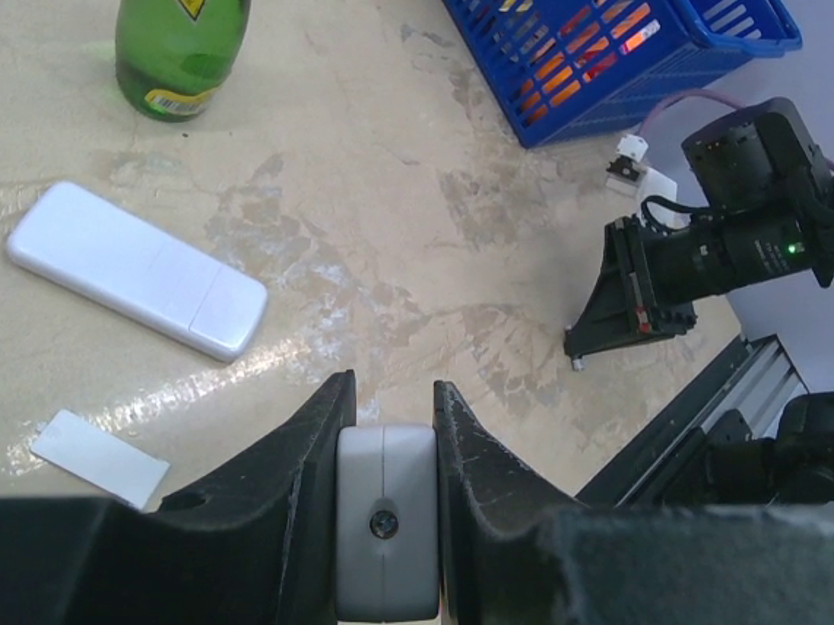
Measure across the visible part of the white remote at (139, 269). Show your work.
Physical size ≈ 5.2 cm
Opposite edges: (118, 311), (159, 230)
Apparent size = √((159 - 118)² + (311 - 230)²) = 91 px
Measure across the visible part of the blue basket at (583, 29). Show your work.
Physical size ≈ 34.2 cm
Opposite edges: (468, 43), (801, 43)
Apparent size = 801 - 468 = 333 px
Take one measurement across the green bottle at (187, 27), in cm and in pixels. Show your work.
Physical size ≈ 7.2 cm
Opposite edges: (116, 22), (243, 32)
Apparent size = √((243 - 116)² + (32 - 22)²) = 127 px
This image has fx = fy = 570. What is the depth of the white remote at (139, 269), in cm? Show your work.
Distance from the camera = focal length × physical size / apparent size = 570 × 5.2 / 91 = 32.6 cm
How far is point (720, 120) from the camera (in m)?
0.393
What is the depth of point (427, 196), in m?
0.494
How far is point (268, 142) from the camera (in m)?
0.421
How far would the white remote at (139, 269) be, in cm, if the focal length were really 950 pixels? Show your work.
Distance from the camera = focal length × physical size / apparent size = 950 × 5.2 / 91 = 54.3 cm
